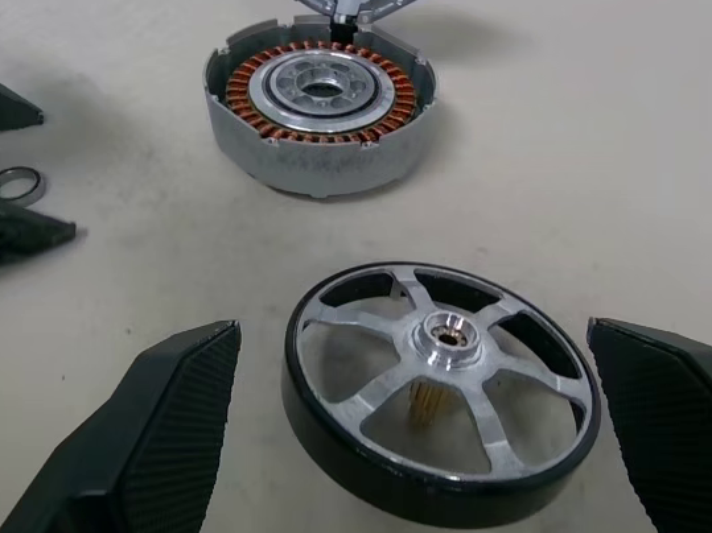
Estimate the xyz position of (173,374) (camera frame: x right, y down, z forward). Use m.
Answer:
(-0.025, 0.015, 0.072)

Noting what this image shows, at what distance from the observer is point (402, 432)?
0.487 feet

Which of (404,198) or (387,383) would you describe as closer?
(387,383)

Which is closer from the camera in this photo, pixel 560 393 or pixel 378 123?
pixel 560 393

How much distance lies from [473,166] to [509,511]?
155 millimetres

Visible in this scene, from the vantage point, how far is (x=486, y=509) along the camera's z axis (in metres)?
0.110

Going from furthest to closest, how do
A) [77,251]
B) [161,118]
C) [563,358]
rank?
1. [161,118]
2. [77,251]
3. [563,358]

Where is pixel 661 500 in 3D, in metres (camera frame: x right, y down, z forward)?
(0.046, 0.035, 0.077)

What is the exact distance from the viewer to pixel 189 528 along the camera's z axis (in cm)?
7.3

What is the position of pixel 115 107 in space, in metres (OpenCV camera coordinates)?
(-0.108, -0.072, 0.235)

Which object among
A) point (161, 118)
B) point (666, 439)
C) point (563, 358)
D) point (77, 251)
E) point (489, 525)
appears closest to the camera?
point (666, 439)

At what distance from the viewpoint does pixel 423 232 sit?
205 millimetres

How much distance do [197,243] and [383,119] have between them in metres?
0.089

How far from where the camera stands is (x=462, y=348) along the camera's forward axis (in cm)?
13.5

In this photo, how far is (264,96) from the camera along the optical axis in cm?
21.3

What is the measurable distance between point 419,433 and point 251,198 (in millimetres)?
113

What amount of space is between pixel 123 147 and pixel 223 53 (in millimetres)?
58

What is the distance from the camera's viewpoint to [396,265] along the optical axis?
0.171m

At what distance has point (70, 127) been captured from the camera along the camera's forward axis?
0.225 metres

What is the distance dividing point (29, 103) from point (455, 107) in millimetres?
192

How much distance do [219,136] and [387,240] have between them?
80mm

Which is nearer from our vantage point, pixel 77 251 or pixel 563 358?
pixel 563 358

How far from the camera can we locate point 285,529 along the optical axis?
0.124 meters
